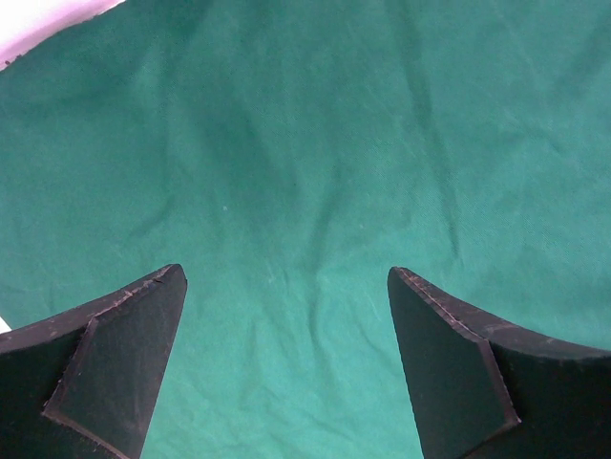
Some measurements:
distance from the surface at <314, 210> to the surface at <460, 421> = 5.4 in
distance from the surface at <51, 398> to the surface at <200, 430> = 9.5 in
distance from the surface at <221, 14> to the surface at <60, 427> = 6.7 in
the surface at <51, 398> depth (from camera) = 2.8 in
the surface at <60, 427> observed depth = 3.0 in
